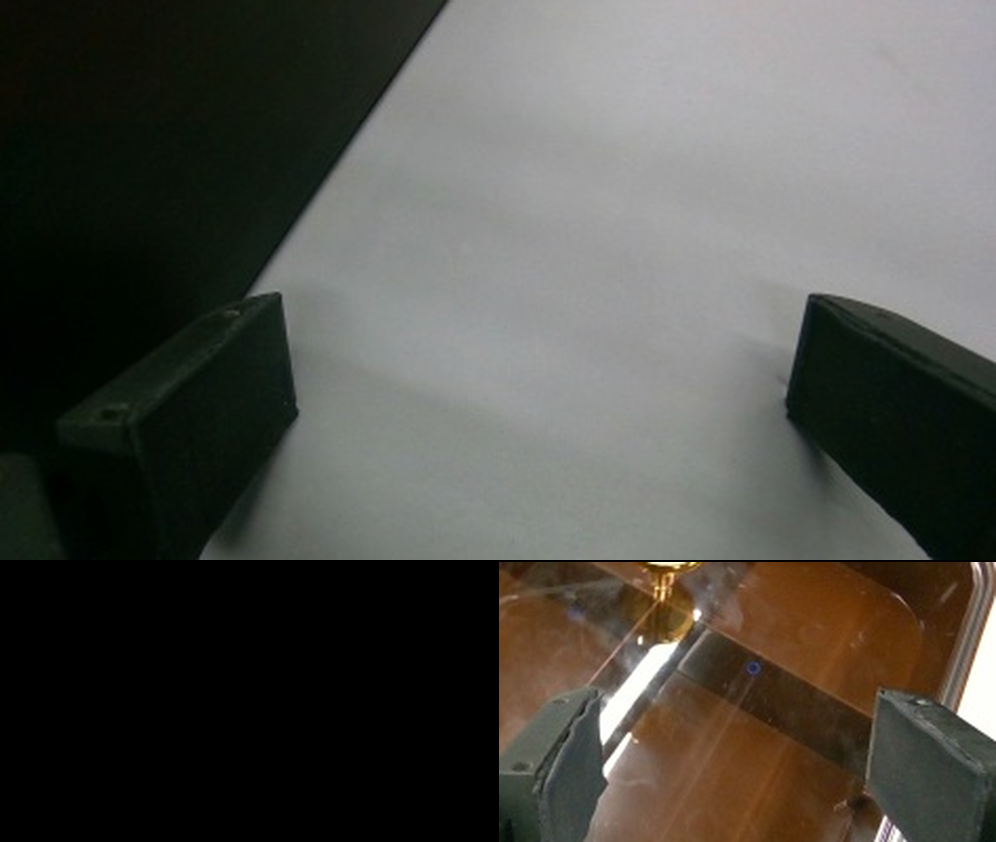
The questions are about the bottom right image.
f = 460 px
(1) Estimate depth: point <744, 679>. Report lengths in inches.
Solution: Approximately 8.4 in
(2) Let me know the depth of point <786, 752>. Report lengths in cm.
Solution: Approximately 22.8 cm
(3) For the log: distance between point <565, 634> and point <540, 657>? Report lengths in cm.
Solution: Approximately 1.8 cm
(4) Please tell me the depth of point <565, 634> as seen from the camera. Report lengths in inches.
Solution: Approximately 9.0 in
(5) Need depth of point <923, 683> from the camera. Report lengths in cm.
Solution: Approximately 23.2 cm
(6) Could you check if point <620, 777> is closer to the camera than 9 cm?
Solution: No
